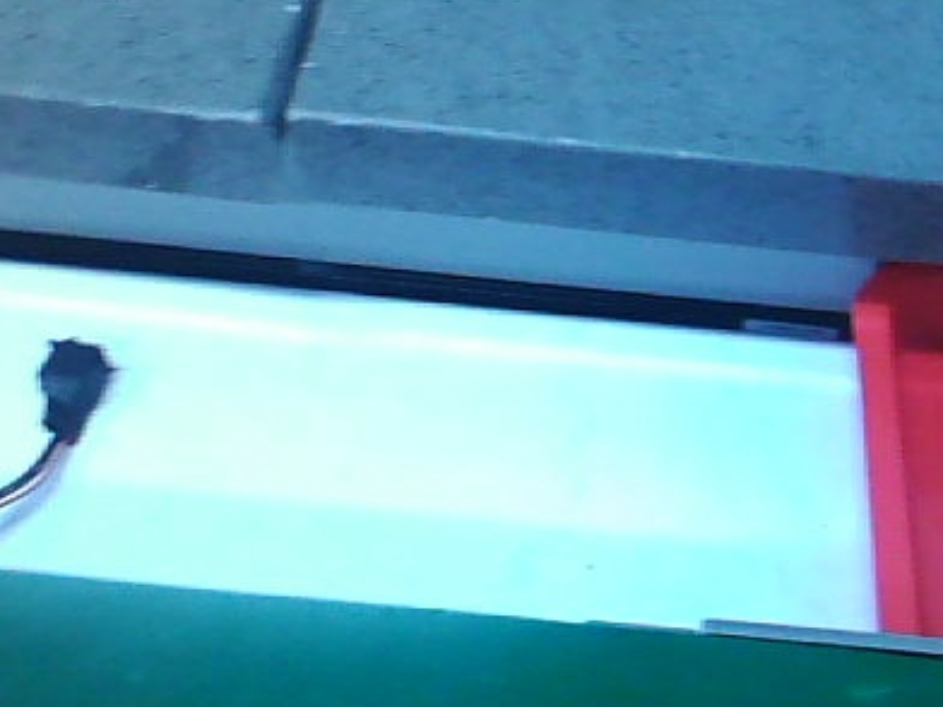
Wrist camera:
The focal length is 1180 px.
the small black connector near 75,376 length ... 3.5 centimeters
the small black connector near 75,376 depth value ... 44.2 centimeters
